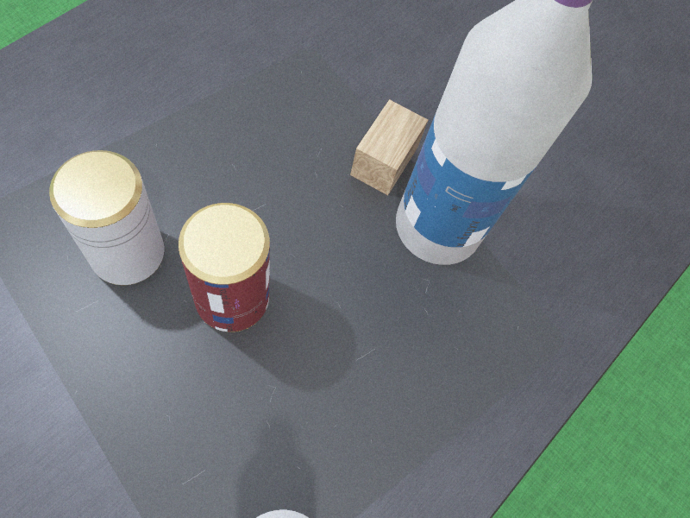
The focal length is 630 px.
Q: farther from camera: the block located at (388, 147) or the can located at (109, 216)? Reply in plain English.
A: Between the can located at (109, 216) and the block located at (388, 147), the one that lies farther from the camera is the block.
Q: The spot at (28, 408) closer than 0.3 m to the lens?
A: no
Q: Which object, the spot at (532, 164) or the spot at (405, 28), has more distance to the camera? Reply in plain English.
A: Of the spot at (532, 164) and the spot at (405, 28), the more remote from the camera is the spot at (405, 28).
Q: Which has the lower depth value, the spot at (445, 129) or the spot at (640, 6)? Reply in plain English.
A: Between the spot at (445, 129) and the spot at (640, 6), the one more in the foreground is the spot at (445, 129).
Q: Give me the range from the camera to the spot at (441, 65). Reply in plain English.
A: The camera depth at the spot at (441, 65) is 0.710 m.
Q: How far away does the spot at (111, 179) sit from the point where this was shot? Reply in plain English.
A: In camera coordinates, the spot at (111, 179) has a depth of 0.469 m.
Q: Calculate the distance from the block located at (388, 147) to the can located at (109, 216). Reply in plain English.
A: Measured point to point, the block located at (388, 147) and the can located at (109, 216) are 0.266 m apart.
